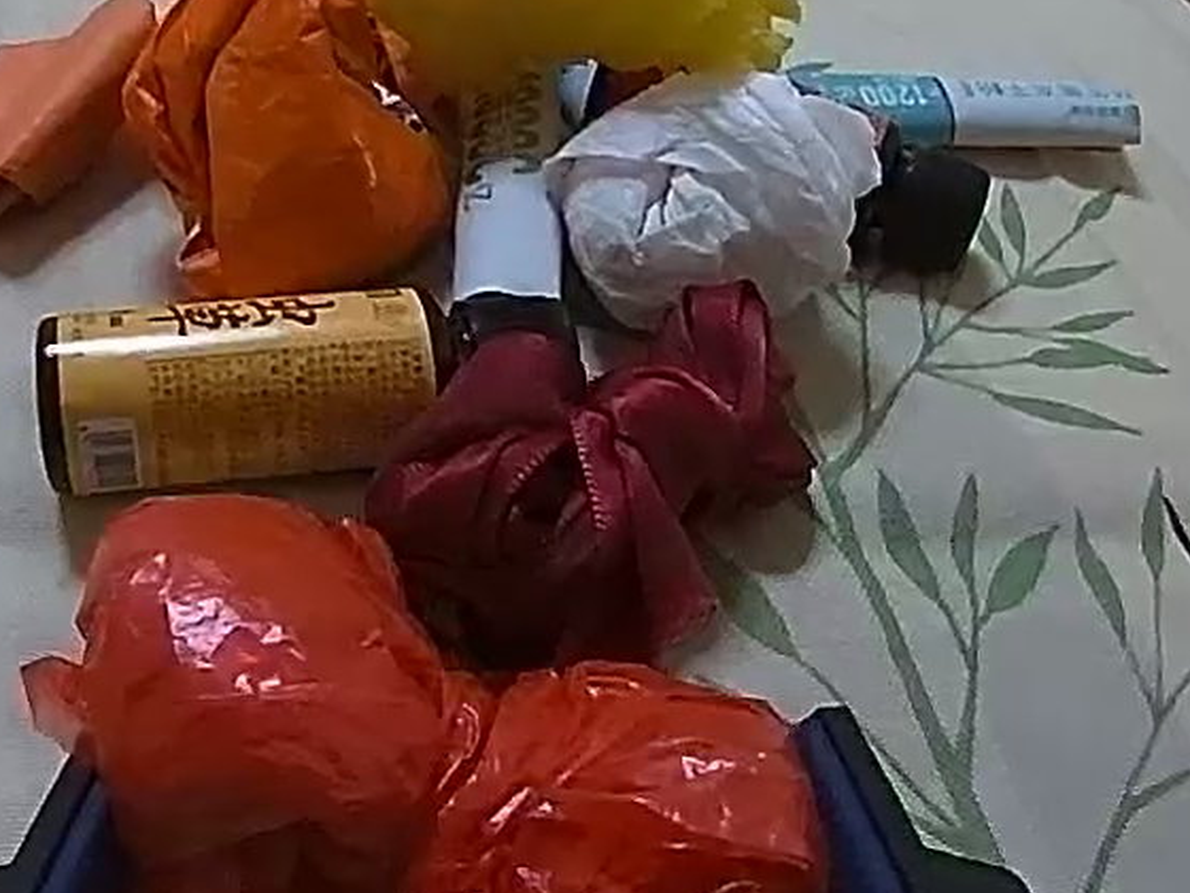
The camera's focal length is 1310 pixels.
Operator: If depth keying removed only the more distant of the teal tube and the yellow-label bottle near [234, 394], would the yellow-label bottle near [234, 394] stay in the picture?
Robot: Yes.
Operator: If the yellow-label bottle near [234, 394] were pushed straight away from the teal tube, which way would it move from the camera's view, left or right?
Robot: Left.
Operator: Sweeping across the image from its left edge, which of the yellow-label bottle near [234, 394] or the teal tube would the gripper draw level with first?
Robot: The yellow-label bottle.
